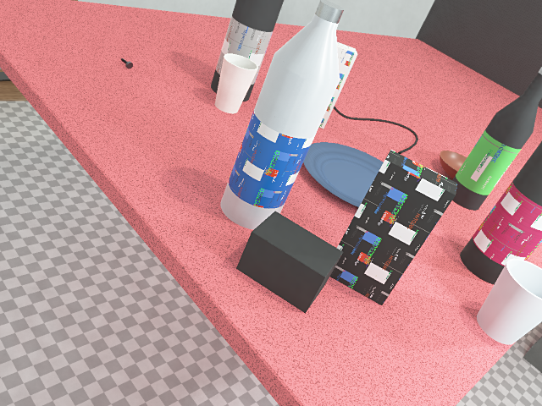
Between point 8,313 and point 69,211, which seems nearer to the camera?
point 8,313

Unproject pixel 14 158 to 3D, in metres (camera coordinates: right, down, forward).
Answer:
(-0.978, -0.170, 1.930)

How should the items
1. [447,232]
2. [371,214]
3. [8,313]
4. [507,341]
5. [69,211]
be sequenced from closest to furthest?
[371,214] → [507,341] → [447,232] → [8,313] → [69,211]

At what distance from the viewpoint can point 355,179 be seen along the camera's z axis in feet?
3.12

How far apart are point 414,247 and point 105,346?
3.500 ft

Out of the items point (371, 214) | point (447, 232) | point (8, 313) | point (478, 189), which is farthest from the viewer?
point (8, 313)

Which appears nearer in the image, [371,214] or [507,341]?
[371,214]

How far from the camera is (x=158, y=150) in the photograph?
31.57 inches

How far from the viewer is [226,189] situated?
724 mm

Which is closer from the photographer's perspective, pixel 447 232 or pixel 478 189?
pixel 447 232

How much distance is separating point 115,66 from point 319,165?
450mm

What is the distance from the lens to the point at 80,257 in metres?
1.64

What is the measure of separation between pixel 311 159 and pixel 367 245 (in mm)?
320

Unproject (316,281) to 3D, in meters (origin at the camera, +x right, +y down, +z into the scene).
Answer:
(0.053, 0.092, 0.591)

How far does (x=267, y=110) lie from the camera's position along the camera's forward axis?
0.63 m

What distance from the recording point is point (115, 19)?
1.21 metres

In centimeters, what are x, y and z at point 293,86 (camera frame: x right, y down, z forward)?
(2.7, -13.9, 60.3)

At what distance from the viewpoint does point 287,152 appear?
0.65 m

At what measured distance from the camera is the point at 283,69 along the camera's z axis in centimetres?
60.2

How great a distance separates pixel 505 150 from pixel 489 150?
2.8cm

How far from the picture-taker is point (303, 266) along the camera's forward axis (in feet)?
1.94

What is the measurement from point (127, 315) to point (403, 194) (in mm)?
1145

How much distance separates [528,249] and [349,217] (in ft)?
0.92
